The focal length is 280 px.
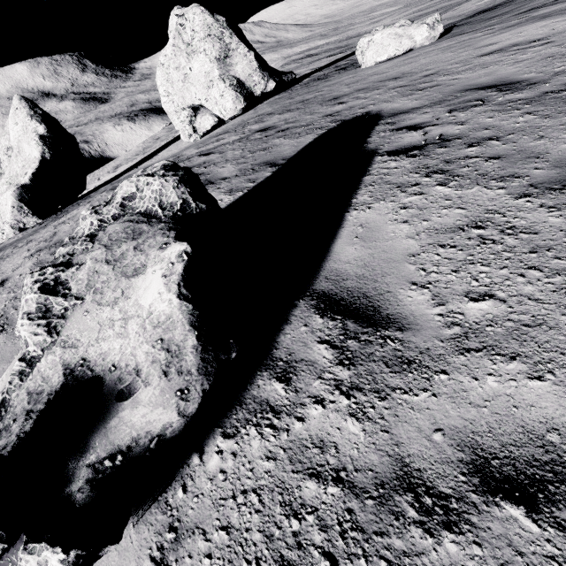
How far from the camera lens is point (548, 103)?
3.93 meters

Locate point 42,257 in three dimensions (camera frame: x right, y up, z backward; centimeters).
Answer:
(-494, 52, -580)

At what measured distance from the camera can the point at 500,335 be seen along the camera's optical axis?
1.78 m

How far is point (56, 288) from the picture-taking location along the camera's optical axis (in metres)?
1.93

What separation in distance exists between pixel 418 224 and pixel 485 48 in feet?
27.7

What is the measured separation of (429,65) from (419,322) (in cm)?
958

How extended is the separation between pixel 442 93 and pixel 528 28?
477 centimetres

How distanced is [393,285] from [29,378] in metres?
2.58

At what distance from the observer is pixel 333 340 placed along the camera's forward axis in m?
2.13

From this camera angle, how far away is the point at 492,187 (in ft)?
9.35

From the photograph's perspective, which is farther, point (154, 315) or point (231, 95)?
point (231, 95)

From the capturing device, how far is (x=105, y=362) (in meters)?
1.72

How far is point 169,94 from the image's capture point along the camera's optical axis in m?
16.0

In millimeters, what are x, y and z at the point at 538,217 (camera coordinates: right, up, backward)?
(2136, 552, -2369)

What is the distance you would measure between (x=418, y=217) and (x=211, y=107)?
668 inches

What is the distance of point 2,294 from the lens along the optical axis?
16.2ft

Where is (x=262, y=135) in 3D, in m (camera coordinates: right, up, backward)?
(-0.59, 4.17, -8.02)

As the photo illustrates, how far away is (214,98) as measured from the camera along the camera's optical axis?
1568 cm

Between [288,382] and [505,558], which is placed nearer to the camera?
[505,558]

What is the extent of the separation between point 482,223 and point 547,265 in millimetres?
662

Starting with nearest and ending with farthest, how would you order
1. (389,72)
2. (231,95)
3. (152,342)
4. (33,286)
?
(152,342) < (33,286) < (389,72) < (231,95)

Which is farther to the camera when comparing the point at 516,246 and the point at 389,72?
the point at 389,72

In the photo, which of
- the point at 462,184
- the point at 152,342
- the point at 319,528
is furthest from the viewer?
the point at 462,184
